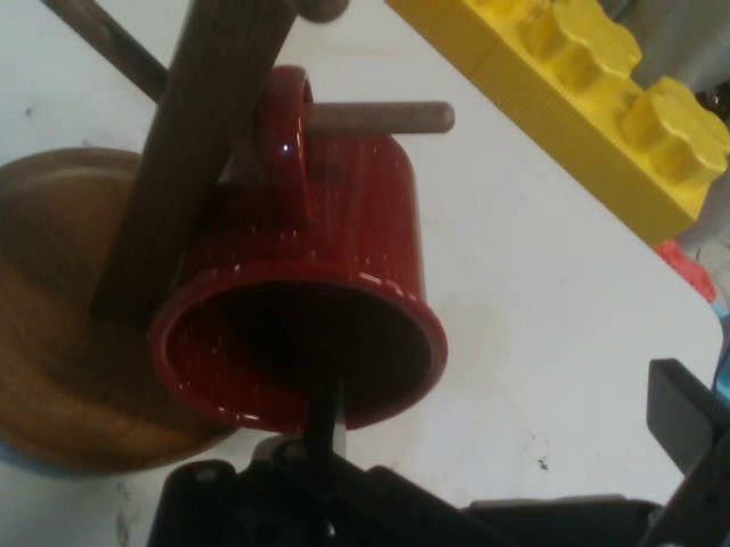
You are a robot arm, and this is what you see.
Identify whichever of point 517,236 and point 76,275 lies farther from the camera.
point 517,236
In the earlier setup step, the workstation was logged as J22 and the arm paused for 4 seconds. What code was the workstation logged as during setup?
J22
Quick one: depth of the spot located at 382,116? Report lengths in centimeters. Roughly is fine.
around 20 cm
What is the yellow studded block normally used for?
Building things in play
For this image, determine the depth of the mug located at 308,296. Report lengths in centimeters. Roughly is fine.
around 29 cm
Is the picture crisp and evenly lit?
No, it is a bit soft and grainy, with dark shadows in the foreground.
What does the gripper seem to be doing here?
It seems to be hanging a red mug on a wooden peg or taking it off.
